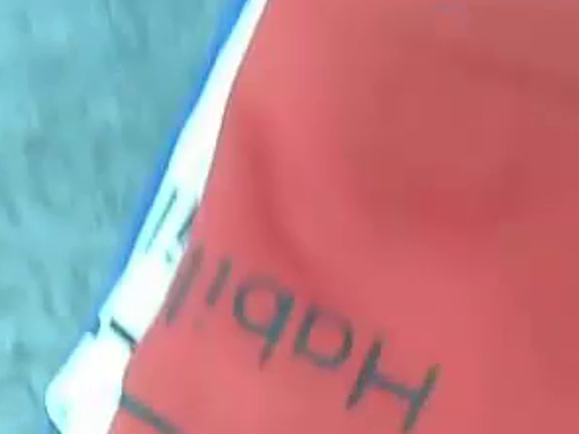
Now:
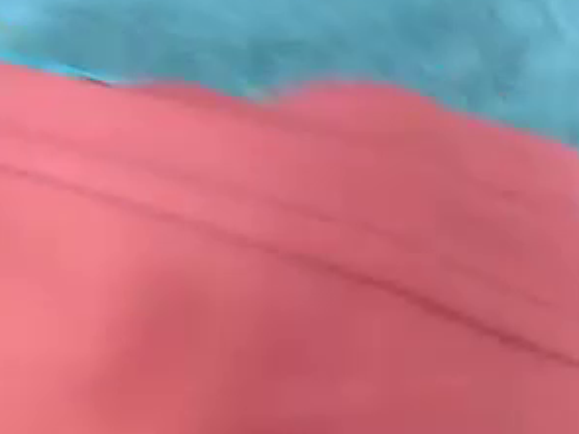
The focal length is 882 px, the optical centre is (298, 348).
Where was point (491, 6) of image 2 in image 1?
out of view
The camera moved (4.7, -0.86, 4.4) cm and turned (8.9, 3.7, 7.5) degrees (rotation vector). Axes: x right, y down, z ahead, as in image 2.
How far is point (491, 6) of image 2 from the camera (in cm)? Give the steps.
Same point in image 1: out of view, so can't triangulate
Estimated depth ≈ 24.1 cm
